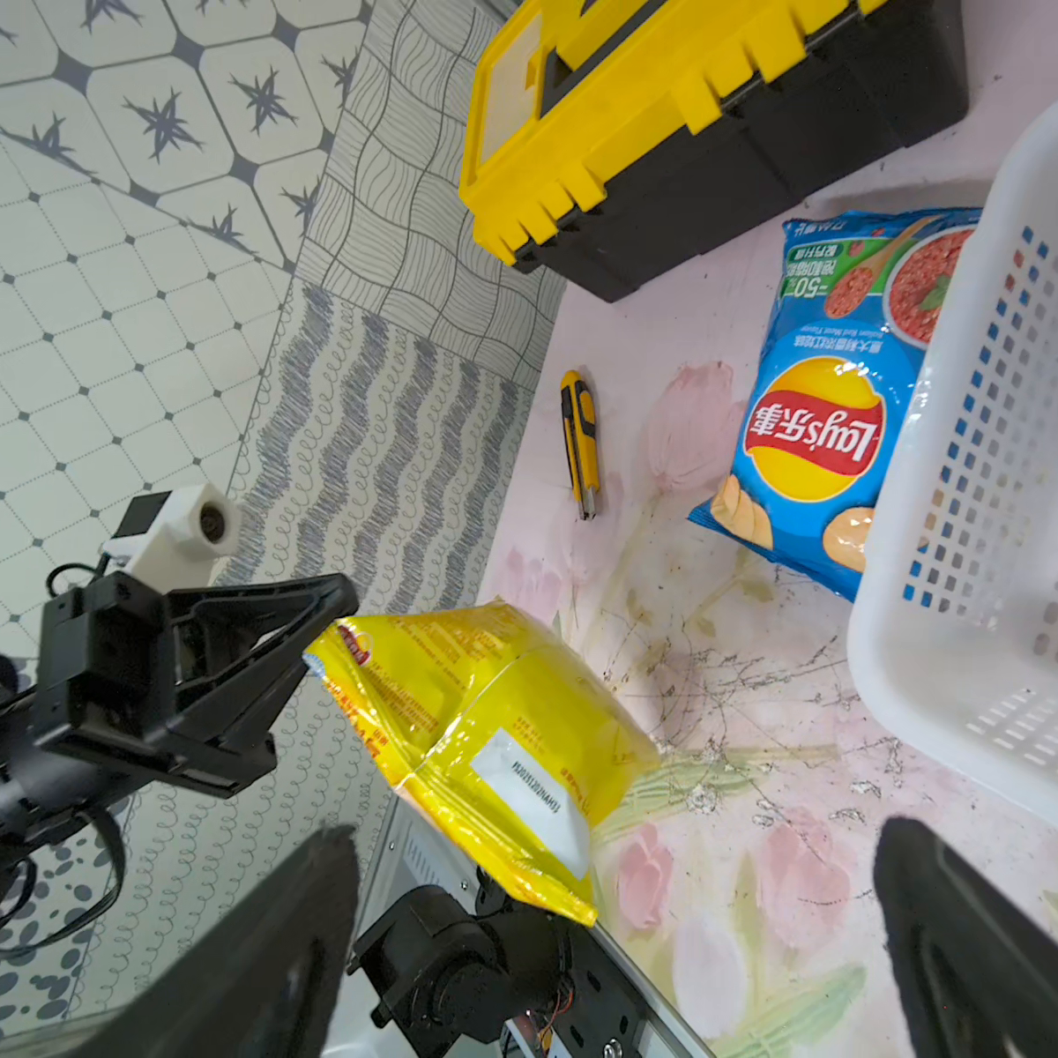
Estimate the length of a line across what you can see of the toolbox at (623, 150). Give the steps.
Actual span: about 32.7 cm
Edge pixels: (465, 150), (893, 150)
Span in the image = 893 - 465 = 428 px
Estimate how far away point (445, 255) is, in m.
0.63
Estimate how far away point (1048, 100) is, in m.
0.35
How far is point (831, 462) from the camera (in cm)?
33.0
